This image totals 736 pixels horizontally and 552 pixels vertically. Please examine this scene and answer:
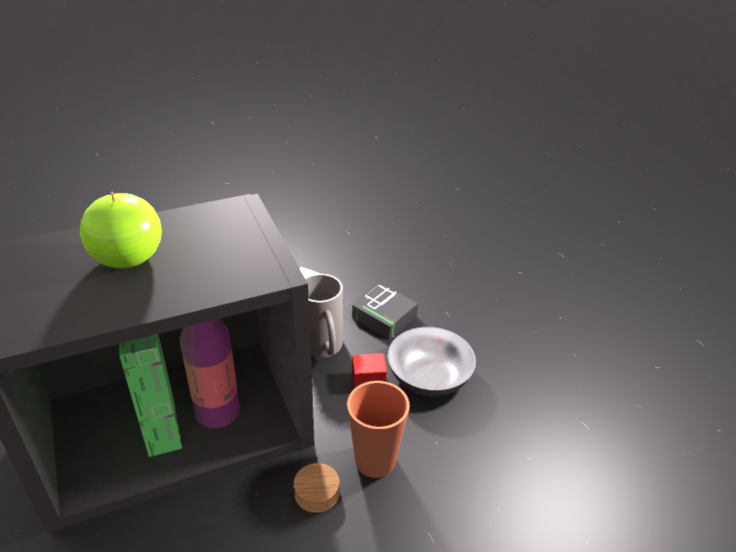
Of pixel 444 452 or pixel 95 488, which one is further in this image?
pixel 444 452

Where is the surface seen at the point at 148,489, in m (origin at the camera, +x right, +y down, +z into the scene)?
(-0.266, 0.260, 0.812)

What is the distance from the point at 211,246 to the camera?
0.767m

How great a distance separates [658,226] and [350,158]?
0.661 m

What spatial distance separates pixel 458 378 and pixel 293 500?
0.983 ft

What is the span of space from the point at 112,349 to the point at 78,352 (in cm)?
26.7

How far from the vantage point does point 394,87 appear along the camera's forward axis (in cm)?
182.4

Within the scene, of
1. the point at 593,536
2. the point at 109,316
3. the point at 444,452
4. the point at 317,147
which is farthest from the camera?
the point at 317,147

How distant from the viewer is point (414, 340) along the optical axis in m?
1.019

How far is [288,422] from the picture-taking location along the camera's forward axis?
897 millimetres

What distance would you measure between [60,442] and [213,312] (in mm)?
344

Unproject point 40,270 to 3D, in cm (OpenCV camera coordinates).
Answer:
(-35.5, -0.5, 72.4)

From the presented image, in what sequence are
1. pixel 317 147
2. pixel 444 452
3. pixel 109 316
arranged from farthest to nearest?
pixel 317 147 > pixel 444 452 > pixel 109 316

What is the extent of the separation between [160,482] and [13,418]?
0.696 feet

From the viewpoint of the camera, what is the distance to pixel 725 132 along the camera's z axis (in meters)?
1.662

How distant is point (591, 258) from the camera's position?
48.64 inches

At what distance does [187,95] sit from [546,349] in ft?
3.901

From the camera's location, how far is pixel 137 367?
2.474 ft

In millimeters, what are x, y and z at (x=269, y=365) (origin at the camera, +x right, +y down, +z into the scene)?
(-144, 131, 977)

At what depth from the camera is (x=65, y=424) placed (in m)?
0.886

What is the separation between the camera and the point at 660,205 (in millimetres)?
1385

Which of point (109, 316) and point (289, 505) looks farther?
point (289, 505)
